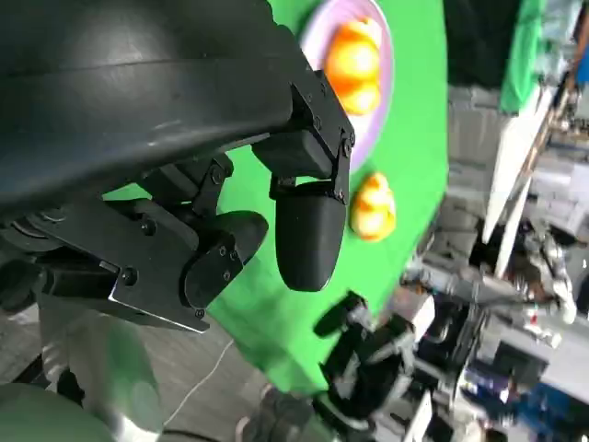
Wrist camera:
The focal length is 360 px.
In camera coordinates, point (205,387) has a depth of 1.48 m.
The camera sees point (396,93) at a depth of 0.55 m.
From where the picture was taken, point (221,401) is about 1.59 m away.
